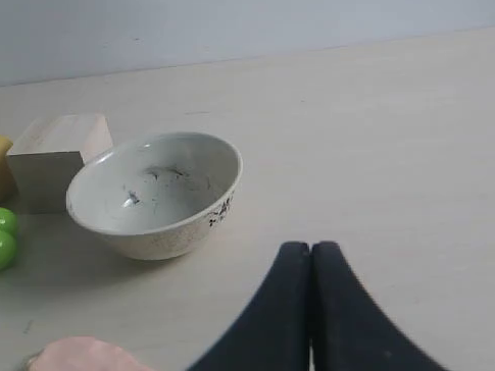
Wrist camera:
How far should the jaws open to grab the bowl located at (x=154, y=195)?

Somewhere near 118mm.

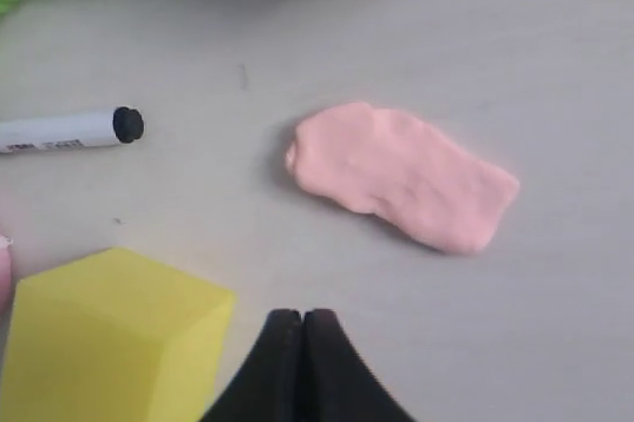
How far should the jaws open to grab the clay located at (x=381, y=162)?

Somewhere near 38mm.

